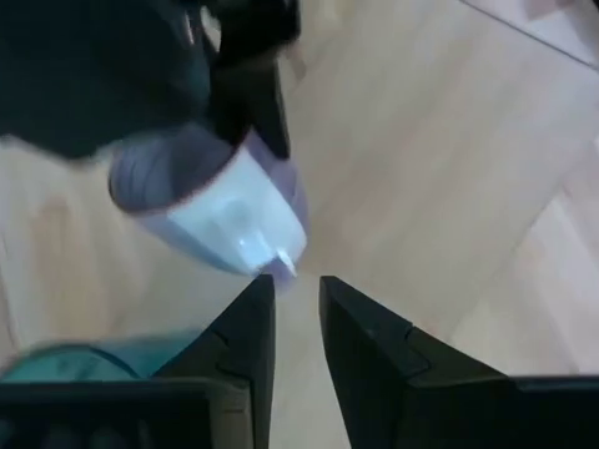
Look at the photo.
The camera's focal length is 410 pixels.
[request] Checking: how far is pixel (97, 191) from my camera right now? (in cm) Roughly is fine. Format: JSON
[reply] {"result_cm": 38}
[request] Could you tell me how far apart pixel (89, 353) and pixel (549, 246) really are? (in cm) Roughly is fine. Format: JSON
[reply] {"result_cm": 32}
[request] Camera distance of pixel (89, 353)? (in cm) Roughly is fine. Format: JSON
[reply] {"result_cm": 15}
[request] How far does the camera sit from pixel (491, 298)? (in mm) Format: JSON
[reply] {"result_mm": 319}
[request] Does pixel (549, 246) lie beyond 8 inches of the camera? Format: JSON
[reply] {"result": true}
